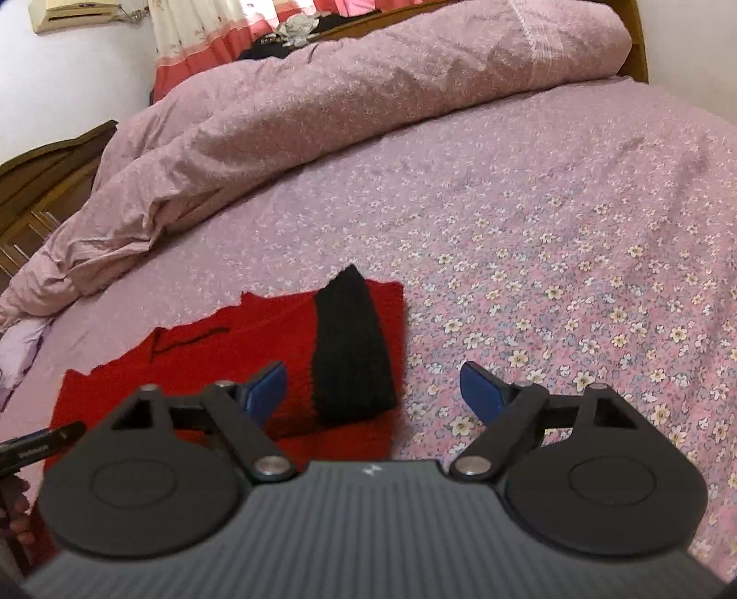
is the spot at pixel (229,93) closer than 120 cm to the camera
Yep
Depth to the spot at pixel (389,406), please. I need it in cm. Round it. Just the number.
16
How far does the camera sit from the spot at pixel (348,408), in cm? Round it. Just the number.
16
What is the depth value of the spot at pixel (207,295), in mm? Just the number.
383
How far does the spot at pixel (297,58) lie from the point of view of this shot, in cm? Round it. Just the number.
83
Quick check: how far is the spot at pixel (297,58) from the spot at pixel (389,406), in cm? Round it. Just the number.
101
